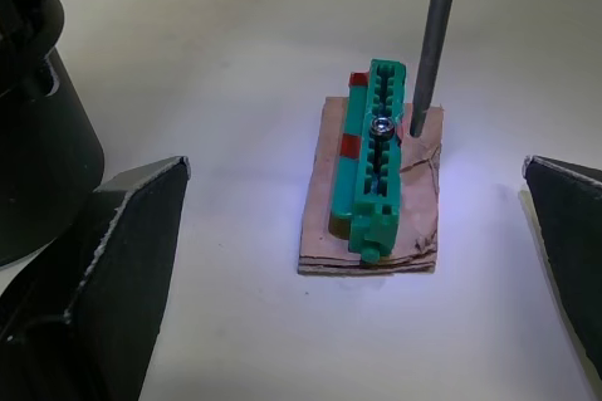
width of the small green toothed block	0.5 in
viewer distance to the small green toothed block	3.5 in
